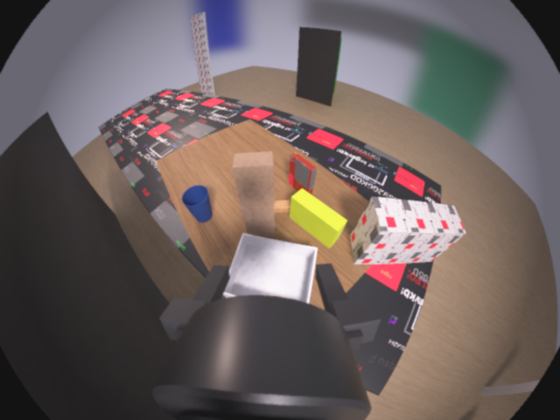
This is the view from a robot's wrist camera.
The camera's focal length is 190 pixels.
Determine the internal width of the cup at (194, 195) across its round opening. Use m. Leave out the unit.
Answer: 0.056
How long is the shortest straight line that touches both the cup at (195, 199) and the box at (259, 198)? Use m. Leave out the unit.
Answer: 0.081
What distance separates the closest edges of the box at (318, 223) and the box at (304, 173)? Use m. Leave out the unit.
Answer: 0.034
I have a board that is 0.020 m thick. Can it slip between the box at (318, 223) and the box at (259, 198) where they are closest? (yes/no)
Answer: yes
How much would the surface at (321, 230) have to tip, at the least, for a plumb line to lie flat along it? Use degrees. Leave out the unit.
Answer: 0
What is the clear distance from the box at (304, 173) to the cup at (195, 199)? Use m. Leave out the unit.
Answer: 0.190
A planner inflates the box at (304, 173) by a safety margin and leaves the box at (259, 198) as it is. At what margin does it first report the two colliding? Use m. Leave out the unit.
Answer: 0.101
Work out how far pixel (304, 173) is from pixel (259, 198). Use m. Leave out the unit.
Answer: 0.152
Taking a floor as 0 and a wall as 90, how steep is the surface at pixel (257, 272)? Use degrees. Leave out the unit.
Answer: 0
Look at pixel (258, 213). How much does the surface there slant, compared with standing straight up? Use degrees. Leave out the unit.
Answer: 0
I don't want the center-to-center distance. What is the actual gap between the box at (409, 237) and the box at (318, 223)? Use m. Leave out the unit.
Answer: 0.028
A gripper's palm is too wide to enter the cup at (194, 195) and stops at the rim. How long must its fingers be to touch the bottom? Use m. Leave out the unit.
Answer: 0.067
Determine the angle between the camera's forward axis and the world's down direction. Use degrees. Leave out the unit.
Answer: 37
